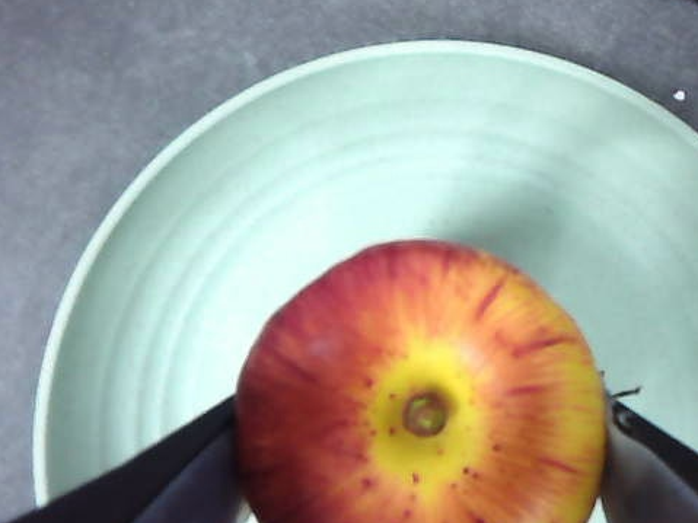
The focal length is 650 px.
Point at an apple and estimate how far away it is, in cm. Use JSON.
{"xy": [421, 398], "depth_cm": 10.5}
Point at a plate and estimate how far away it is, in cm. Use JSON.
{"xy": [512, 153], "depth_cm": 18.7}
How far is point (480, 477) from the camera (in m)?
0.103
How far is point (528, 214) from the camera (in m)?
0.193
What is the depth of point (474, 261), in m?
0.113
